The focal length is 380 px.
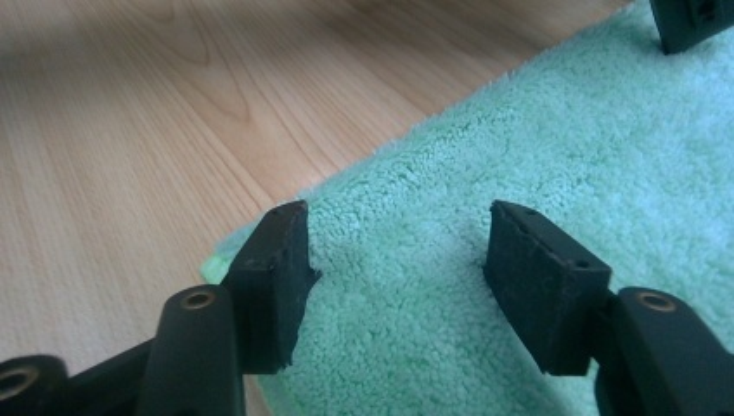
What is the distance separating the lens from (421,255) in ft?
0.320

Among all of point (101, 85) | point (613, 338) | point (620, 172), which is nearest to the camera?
point (613, 338)

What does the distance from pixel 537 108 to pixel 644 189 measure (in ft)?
0.142

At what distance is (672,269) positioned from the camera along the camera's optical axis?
3.69 inches

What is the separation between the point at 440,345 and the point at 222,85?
0.131 meters

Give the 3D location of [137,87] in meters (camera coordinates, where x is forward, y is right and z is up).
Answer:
(0.155, -0.095, 0.050)

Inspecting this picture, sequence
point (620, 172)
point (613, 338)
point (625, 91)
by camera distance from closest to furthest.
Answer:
point (613, 338) < point (620, 172) < point (625, 91)

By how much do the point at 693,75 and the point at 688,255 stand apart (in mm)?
92

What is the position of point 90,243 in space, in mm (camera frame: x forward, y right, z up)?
(119, -88, -12)

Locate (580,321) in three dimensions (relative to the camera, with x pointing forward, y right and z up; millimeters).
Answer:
(68, 39, -21)

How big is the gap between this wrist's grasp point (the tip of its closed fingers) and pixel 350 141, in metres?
0.043

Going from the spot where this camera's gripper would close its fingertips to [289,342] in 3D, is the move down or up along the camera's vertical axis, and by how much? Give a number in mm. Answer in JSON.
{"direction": "down", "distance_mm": 21}

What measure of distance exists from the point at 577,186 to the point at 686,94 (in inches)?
3.05

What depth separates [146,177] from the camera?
0.432ft

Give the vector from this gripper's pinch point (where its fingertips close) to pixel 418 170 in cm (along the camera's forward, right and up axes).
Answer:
(0.1, 0.7, 1.8)

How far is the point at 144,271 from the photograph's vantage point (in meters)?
0.114

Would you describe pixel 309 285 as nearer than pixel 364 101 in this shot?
Yes

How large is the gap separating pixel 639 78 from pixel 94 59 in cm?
22.5

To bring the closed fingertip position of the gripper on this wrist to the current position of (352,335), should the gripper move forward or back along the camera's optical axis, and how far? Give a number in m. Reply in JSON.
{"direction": "back", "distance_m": 0.025}

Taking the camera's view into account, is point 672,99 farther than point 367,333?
Yes

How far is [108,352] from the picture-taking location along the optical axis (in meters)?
0.103

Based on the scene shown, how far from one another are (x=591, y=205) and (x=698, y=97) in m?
0.081

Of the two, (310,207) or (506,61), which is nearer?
(310,207)

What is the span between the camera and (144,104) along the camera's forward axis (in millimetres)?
150

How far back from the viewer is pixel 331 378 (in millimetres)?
83

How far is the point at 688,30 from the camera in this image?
0.460 feet

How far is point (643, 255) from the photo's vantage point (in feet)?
0.315
